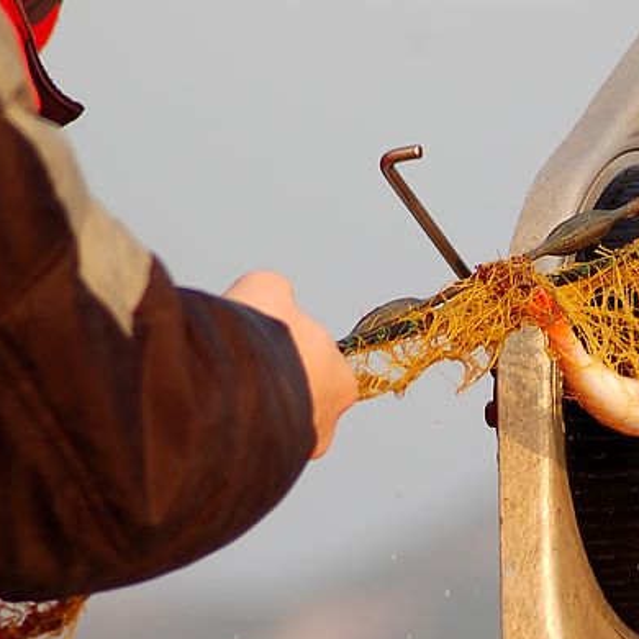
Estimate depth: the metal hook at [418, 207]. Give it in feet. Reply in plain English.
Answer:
The z-distance from the camera to the metal hook at [418, 207] is 6 ft.
